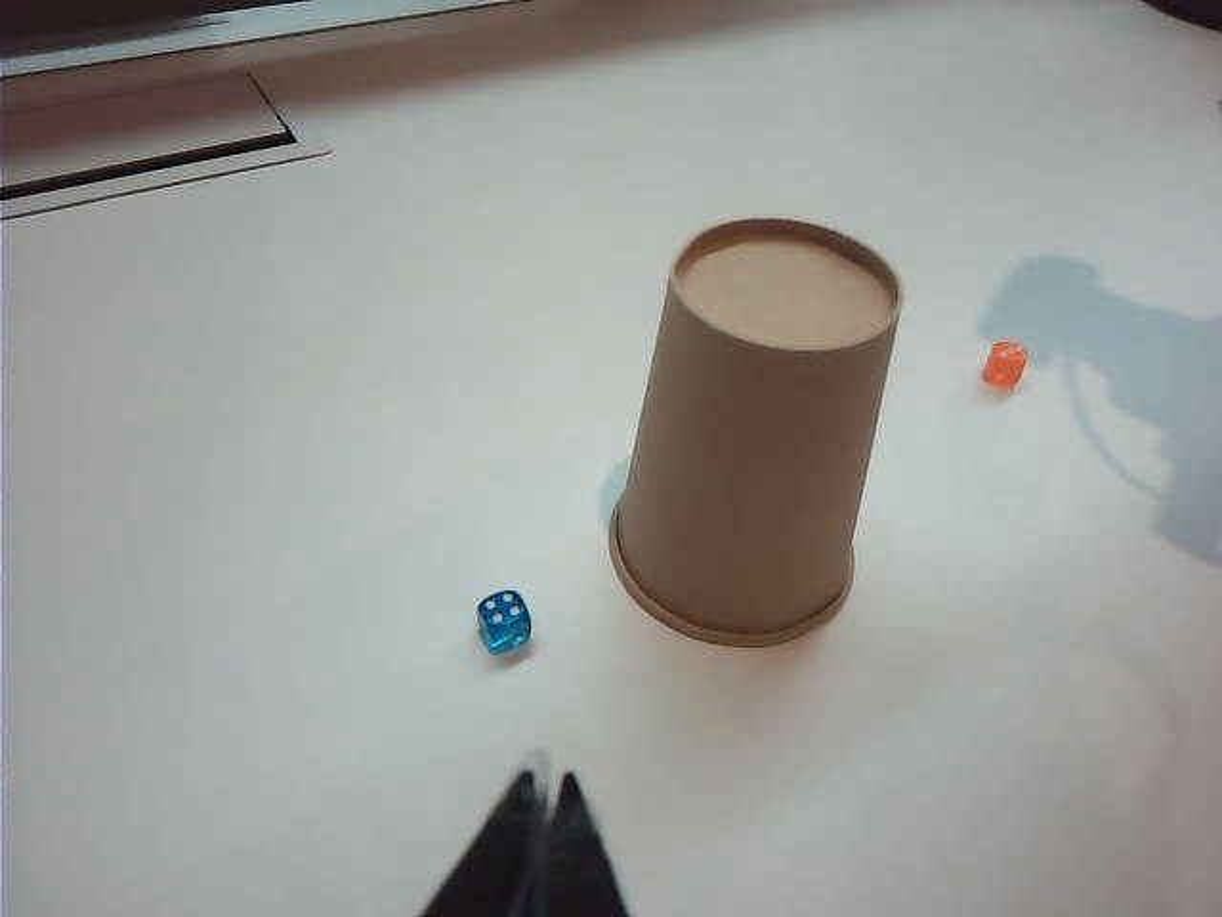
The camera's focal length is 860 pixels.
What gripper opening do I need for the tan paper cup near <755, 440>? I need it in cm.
5.7 cm
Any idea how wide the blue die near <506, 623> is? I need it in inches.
0.5 in
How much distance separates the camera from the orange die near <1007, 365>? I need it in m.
0.315 m
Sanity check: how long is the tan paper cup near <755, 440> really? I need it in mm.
112 mm
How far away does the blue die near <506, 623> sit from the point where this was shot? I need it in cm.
22.4 cm
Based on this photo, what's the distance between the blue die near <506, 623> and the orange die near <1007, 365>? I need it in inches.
8.1 in
